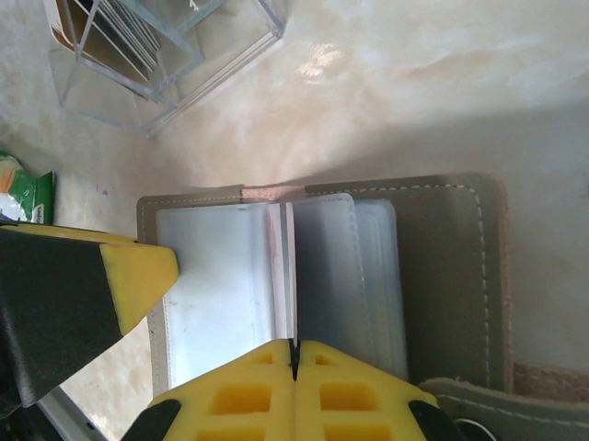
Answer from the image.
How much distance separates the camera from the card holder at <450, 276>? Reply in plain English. 100 mm or so.
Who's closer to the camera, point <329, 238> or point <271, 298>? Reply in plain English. It's point <329, 238>.
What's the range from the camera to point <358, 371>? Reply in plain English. 73 mm from the camera.
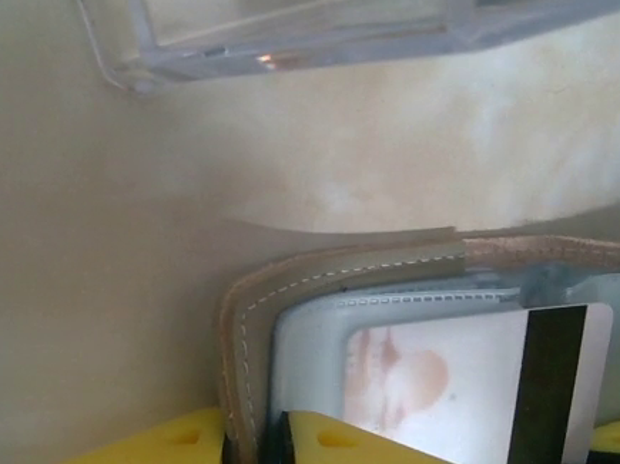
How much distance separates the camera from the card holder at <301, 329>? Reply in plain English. 97 mm or so.
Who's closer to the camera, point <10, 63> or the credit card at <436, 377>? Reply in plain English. It's point <10, 63>.
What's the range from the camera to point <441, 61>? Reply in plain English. 98 mm from the camera.
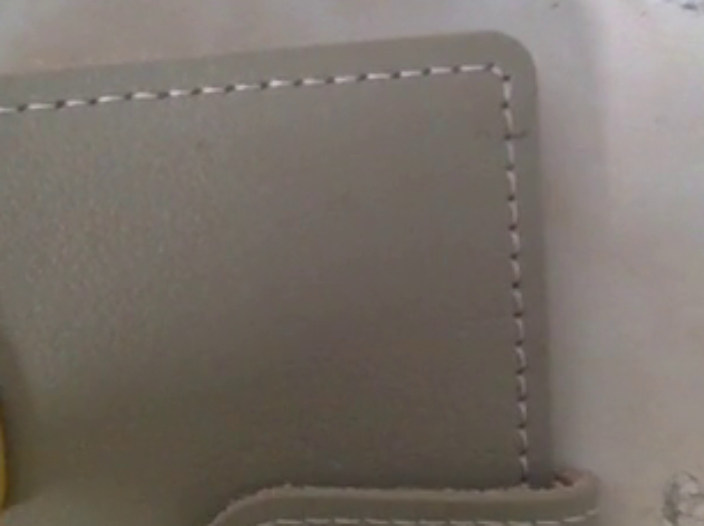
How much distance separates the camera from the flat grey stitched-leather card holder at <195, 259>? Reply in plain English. 87 mm or so.
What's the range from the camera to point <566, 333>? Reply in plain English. 97 mm from the camera.
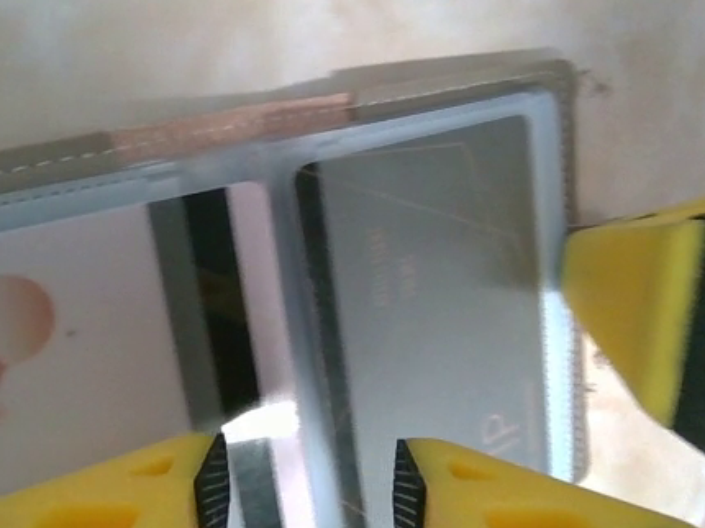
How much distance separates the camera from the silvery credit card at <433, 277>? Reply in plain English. 121 mm or so.
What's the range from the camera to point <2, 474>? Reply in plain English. 89 mm from the camera.
